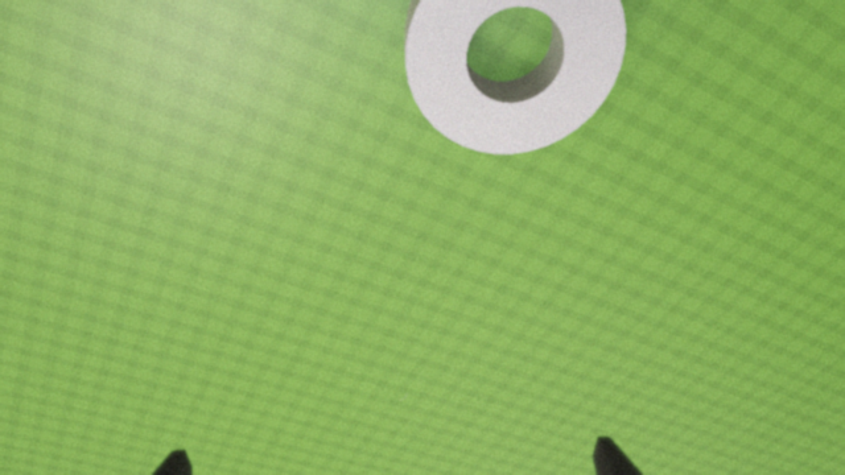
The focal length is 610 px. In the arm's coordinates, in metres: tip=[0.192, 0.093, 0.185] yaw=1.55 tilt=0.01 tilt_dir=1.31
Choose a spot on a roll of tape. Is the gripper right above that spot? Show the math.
Roll of tape: pixel (526, 98)
Going straight down, the gripper lands at: (390, 92)
Offset right in the image ≈ 0.046 m
Offset up in the image ≈ 0.004 m
Image right, in the arm's axes = (cos(yaw), sin(yaw)) = (cos(1.55), sin(1.55)) = (0.021, 1.000)
Image up, in the arm's axes = (-sin(yaw), cos(yaw)) = (-1.000, 0.021)
Move = offset right · image right + offset up · image up = 0.046 · (0.021, 1.000) + 0.004 · (-1.000, 0.021) = (-0.003, 0.046) m
Goal = tip + move = (0.192, 0.093) + (-0.003, 0.046) = (0.189, 0.139) m
Length of the move = √((-0.003)² + 0.046²) = 0.046 m
Lined up (within 0.02 m)? 0.046 ≥ 0.02, so no
